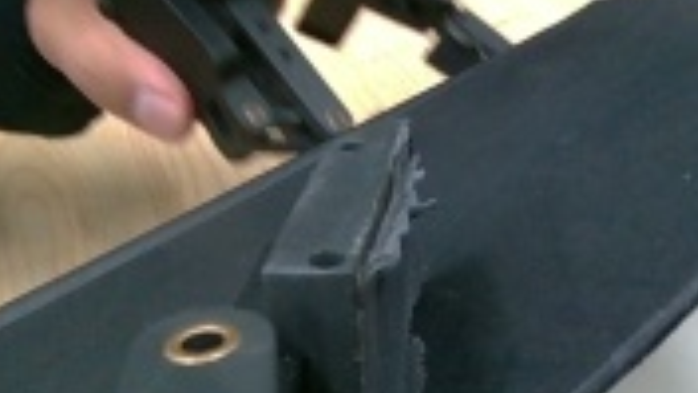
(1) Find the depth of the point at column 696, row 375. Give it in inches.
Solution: 10.7in
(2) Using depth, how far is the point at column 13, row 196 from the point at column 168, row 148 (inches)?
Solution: 2.5in
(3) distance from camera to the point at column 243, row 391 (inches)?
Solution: 2.5in
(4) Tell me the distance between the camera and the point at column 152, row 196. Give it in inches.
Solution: 15.1in
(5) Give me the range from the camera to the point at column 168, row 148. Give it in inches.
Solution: 16.0in
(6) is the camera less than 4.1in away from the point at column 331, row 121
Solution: no
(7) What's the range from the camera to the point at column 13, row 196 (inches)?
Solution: 15.6in
